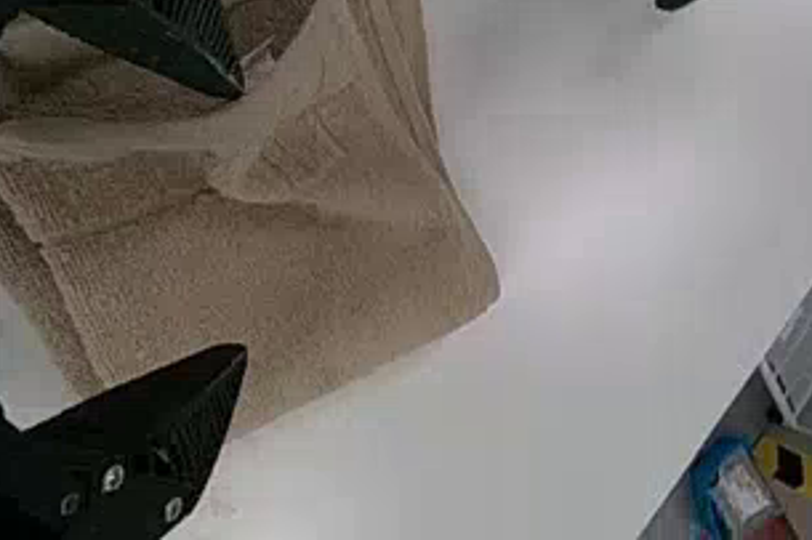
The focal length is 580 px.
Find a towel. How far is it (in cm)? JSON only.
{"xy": [206, 222], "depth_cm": 23.3}
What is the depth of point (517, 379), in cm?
36.8
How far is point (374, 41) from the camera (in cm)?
26.4
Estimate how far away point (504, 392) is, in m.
0.363
